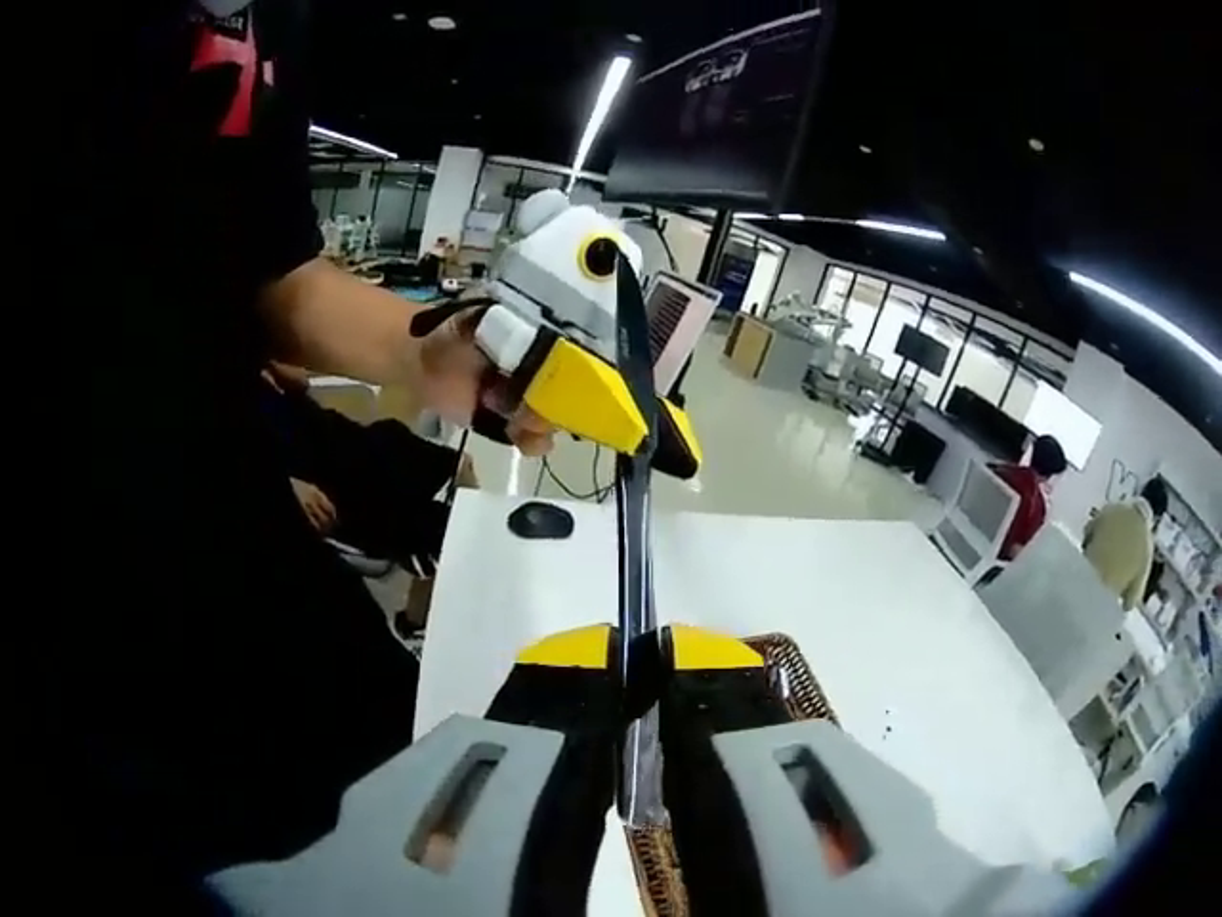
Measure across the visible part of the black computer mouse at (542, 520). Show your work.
Actual span ~ 10.2 cm
Edge pixels: (508, 520), (573, 520)
Apparent span = 573 - 508 = 65 px
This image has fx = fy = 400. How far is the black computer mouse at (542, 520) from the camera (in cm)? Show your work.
Depth = focal length * actual span / apparent span = 400 * 10.2 / 65 = 62.8 cm
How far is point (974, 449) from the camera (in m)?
3.154
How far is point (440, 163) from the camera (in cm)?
483.0
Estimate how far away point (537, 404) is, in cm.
14.0
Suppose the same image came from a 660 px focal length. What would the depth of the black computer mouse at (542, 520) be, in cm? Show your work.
Depth = focal length * actual span / apparent span = 660 * 10.2 / 65 = 103.6 cm
